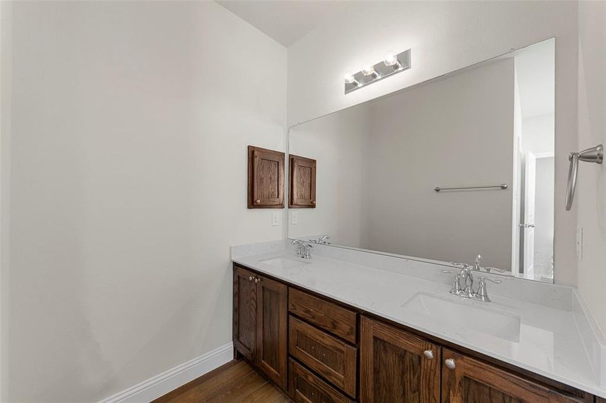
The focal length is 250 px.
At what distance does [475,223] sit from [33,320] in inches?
88.5

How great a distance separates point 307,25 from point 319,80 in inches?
18.2

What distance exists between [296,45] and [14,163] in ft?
6.93

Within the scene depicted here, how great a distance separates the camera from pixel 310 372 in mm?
1330

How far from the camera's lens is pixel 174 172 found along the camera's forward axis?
164 centimetres

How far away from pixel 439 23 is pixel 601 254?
1.36 m

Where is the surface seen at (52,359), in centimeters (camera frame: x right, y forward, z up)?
(-125, 122, -79)

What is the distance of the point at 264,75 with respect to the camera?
7.09 feet

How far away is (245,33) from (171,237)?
1.71 metres

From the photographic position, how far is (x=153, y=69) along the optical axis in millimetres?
1554

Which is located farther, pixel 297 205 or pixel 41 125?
pixel 297 205

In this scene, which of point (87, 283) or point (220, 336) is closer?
point (87, 283)

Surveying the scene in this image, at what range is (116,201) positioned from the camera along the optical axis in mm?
1412

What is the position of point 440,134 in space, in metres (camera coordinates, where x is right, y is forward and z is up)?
(0.79, 1.42, 0.39)

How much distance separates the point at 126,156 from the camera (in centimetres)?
145

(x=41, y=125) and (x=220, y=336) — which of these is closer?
(x=41, y=125)

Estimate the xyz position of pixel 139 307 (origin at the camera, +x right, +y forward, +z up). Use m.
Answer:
(-1.00, 1.50, -0.65)

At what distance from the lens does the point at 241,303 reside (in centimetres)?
184

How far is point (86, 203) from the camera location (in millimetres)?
1318

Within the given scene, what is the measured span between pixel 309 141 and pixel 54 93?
1.60 metres

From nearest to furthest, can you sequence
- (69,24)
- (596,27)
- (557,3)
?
(596,27) → (557,3) → (69,24)

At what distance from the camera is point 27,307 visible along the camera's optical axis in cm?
116

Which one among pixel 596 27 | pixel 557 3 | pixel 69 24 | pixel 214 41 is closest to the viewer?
pixel 596 27
